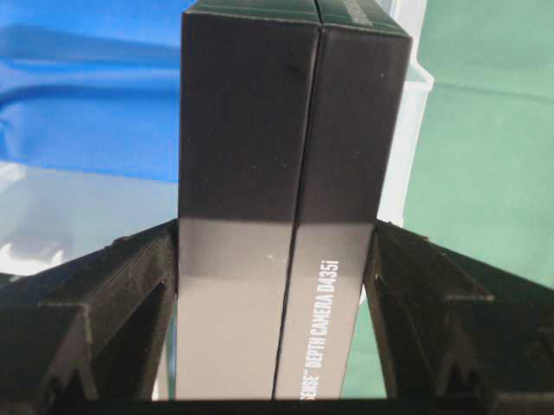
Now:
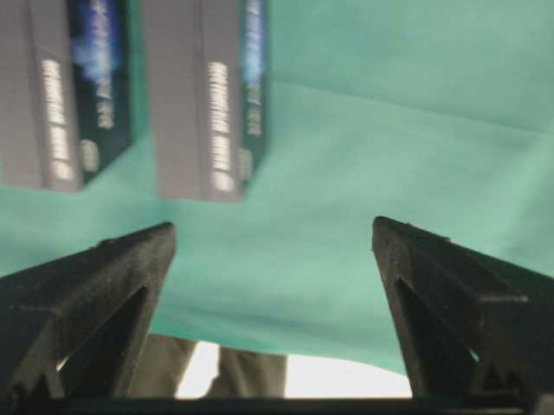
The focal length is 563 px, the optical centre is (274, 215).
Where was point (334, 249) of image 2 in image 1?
out of view
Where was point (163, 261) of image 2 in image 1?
on the gripper
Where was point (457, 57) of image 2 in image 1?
hidden
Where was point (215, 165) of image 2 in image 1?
out of view
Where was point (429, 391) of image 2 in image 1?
on the gripper
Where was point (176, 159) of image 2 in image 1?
out of view
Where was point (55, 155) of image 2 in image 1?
out of view
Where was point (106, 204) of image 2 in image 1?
out of view
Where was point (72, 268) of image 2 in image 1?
on the gripper
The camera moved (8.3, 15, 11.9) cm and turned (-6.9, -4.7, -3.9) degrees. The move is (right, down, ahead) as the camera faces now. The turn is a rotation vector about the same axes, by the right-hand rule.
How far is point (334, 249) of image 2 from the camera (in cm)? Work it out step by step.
In image 1: out of view, so can't triangulate
Estimated depth ≈ 43.0 cm
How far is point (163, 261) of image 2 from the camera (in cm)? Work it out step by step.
In image 1: it moves with the camera, so can't triangulate
Estimated depth ≈ 15.9 cm
